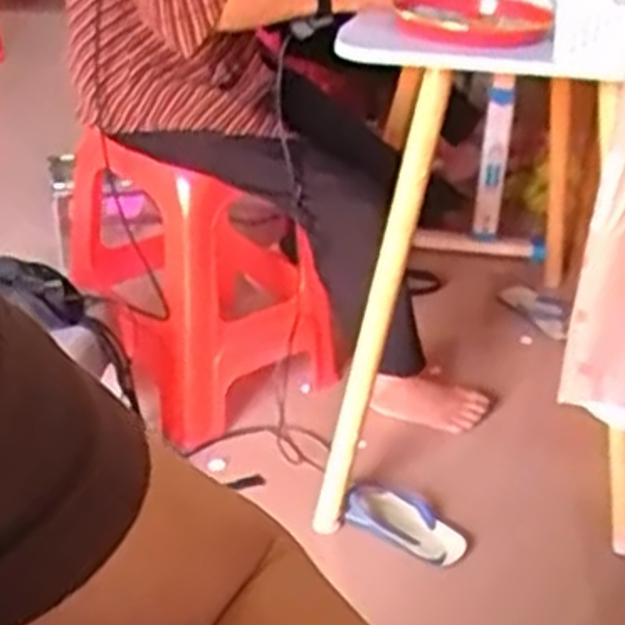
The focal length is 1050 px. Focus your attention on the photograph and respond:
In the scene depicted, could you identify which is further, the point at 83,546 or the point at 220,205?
the point at 220,205

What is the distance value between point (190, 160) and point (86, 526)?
1.315 meters

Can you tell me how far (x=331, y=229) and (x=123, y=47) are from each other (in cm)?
39.4

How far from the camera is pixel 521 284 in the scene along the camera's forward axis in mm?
2476

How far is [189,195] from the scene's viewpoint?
5.300 feet

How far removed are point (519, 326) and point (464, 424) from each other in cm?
38.7

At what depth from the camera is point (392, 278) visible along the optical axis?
149.0cm

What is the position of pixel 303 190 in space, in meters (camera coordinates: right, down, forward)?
(-0.013, -0.181, 1.574)

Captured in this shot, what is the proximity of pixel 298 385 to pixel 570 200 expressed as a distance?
82.5 centimetres

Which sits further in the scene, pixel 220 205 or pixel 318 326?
pixel 318 326

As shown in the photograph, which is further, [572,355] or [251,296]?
[251,296]

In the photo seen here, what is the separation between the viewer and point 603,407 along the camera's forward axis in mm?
1373

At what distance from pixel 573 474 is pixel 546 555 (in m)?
0.150

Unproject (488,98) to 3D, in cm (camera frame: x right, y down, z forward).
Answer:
(38.6, -47.0, 230.7)

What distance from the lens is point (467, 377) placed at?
7.098 ft

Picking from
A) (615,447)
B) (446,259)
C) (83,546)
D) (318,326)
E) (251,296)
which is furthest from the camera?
(446,259)

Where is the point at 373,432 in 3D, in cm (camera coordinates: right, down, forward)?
(12.2, 23.9, 207.5)

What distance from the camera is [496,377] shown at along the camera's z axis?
209.6cm

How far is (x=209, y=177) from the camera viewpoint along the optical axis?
1.592 metres

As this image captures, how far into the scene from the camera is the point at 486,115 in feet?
7.590

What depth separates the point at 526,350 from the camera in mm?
2129

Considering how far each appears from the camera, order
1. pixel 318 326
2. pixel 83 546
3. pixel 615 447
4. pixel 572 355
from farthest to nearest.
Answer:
pixel 318 326 → pixel 615 447 → pixel 572 355 → pixel 83 546

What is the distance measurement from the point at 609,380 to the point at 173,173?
2.330 ft
